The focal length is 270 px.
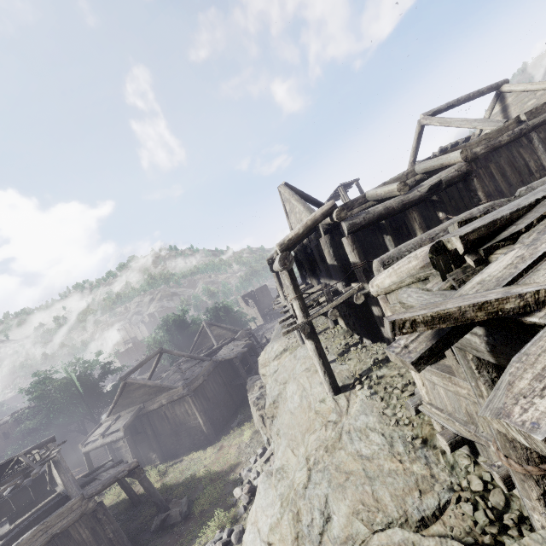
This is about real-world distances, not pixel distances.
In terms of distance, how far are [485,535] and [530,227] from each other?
4.32 metres

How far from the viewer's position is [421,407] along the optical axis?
5484 mm

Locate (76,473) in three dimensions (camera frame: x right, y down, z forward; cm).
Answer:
(-2150, 2187, 2984)

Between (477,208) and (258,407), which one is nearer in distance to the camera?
(477,208)

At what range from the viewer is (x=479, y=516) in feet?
12.6

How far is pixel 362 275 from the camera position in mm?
8820

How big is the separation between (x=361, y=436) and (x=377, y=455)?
2.51 ft

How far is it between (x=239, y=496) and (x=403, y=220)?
48.0 ft

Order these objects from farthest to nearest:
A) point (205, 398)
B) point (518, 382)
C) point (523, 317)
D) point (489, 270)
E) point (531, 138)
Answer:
point (205, 398) → point (531, 138) → point (489, 270) → point (523, 317) → point (518, 382)

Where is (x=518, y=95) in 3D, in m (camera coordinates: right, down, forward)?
(13.61, -9.87, 15.15)

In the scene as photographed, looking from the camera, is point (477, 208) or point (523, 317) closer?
point (523, 317)

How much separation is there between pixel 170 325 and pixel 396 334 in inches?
1830

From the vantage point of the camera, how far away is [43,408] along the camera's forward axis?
95.8 feet

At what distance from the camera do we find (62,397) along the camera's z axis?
30.4 metres

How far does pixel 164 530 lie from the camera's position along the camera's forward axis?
44.3 feet

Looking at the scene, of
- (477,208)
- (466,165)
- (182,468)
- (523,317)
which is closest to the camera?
(523,317)

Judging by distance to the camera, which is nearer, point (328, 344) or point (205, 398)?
point (328, 344)

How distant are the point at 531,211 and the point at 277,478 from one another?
9.94 meters

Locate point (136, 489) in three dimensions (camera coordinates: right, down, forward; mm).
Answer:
(-9773, 15435, 19484)

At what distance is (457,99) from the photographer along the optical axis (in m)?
15.9

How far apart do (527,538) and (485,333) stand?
8.53ft

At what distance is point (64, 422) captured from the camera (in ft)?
98.0

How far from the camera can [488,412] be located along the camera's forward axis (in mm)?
1600
